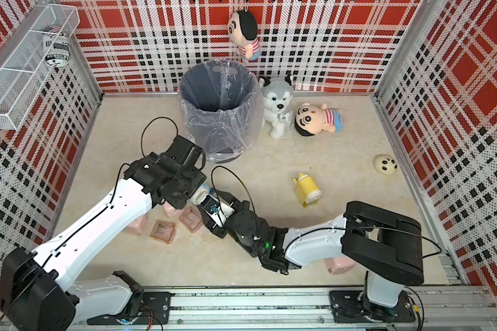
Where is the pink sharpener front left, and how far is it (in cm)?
(136, 227), 82.4 cm
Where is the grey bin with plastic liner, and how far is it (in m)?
(221, 101), 0.990 m
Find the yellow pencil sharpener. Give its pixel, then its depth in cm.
(308, 191), 88.2 cm
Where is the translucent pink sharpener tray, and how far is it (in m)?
(164, 231), 0.879 m
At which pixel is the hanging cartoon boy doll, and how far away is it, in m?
(243, 27), 0.921 m
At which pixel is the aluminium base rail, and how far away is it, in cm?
(192, 322), 74.3 cm
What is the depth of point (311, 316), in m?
0.744
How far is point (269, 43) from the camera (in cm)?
111.7
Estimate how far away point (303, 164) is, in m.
1.027
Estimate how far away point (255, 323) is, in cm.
73.8
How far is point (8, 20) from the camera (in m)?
0.777
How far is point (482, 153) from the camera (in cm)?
78.5
